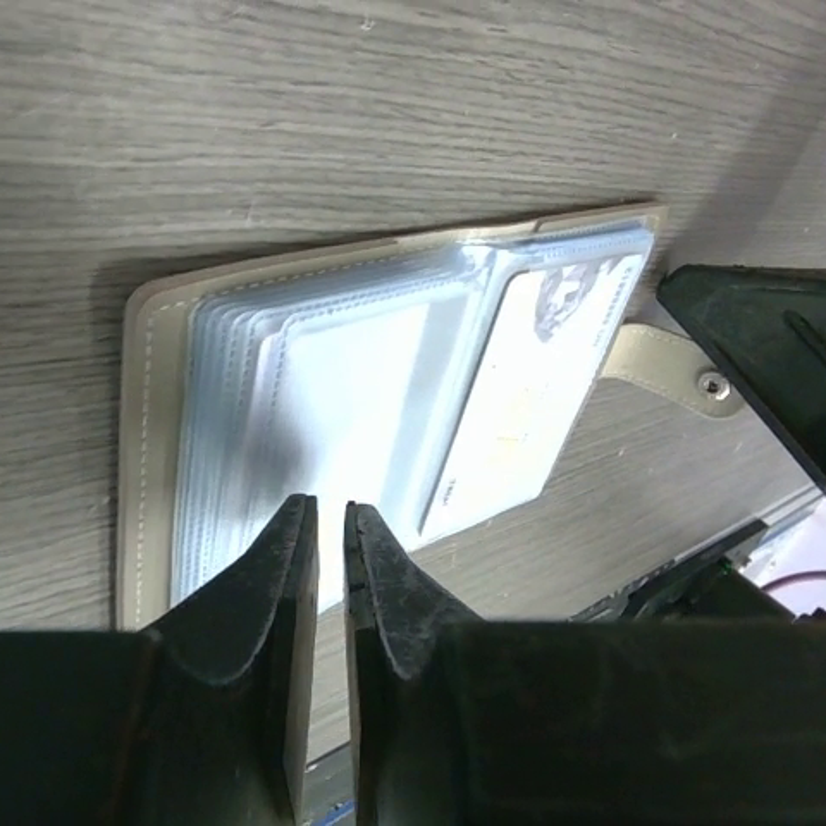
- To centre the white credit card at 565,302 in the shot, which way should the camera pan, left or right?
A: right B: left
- A
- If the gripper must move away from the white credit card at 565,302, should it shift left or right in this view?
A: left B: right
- A
